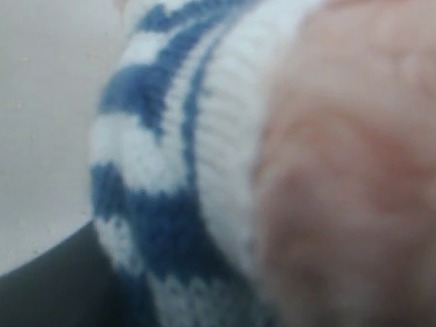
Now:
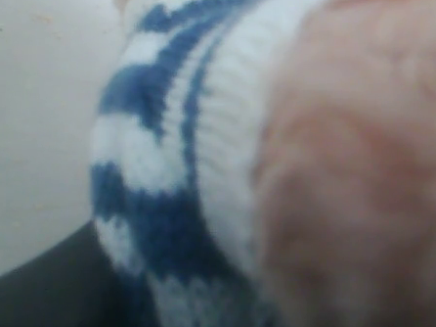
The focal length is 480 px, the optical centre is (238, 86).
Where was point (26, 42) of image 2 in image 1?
out of view
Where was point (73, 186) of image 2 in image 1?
[27, 151]
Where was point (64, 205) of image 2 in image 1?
[14, 170]
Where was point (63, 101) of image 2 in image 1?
[24, 56]
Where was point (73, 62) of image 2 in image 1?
[40, 15]
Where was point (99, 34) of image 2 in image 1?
out of view
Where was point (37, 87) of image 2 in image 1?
out of view
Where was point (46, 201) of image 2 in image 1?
out of view
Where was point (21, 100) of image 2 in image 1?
out of view
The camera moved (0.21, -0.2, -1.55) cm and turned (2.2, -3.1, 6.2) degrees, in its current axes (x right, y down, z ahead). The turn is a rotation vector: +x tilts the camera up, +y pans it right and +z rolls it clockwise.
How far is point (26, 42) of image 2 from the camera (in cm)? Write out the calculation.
Same point in image 1: out of view, so can't triangulate
Depth by eye ~ 19.5 cm
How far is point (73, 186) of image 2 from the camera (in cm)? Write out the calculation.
Same point in image 1: (27, 151)
Lens distortion: small
Without the rotation = (27, 151) rotated by (-2.2, 3.1, -6.2) degrees = (65, 189)
Disparity in x = 65 - 73 = -8 px, too small to triangulate
Depth by eye ~ 20.0 cm
